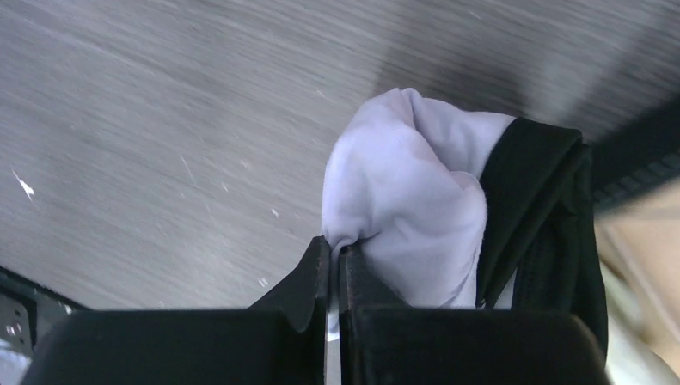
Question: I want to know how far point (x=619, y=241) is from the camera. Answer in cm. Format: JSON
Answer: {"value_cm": 17.3}

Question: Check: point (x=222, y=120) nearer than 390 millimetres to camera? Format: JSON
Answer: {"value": true}

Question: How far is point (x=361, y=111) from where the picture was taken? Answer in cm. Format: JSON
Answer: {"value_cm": 12.6}

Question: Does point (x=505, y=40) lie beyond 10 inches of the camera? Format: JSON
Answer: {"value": false}

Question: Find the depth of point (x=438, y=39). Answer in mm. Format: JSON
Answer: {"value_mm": 166}

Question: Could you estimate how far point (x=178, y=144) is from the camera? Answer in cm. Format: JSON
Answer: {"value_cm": 22.3}

